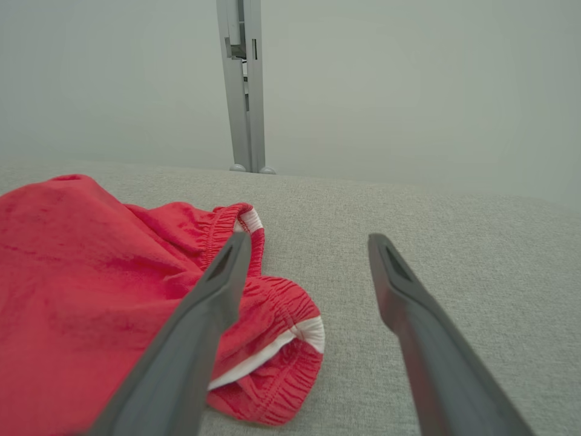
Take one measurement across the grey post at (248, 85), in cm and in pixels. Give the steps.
Actual span ≈ 7.6 cm
Edges: (225, 86), (262, 85)
Span in pixels = √((262 - 225)² + (86 - 85)²) = 37 px
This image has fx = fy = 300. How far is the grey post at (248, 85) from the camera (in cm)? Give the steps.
Distance from the camera = focal length · actual span / span in pixels = 300 · 7.6 / 37 = 61.6 cm
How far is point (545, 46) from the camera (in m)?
0.520
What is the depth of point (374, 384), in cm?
17.2
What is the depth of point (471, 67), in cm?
54.9
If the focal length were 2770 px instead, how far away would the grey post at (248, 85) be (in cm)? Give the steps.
Distance from the camera = focal length · actual span / span in pixels = 2770 · 7.6 / 37 = 569.0 cm
